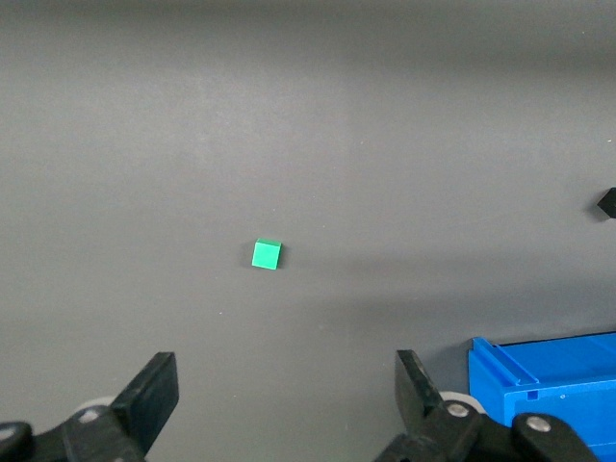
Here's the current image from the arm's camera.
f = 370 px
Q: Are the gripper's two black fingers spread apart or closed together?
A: The two black fingers are spread apart.
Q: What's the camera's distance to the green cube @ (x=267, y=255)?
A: 22.0 inches
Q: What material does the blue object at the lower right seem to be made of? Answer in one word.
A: Plastic
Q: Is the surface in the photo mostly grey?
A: Yes, it's mostly grey.
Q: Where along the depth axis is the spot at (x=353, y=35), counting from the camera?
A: 21.1 inches
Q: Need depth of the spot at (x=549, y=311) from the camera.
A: 23.7 inches
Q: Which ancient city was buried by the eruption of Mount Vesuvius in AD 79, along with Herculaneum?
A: Pompeii
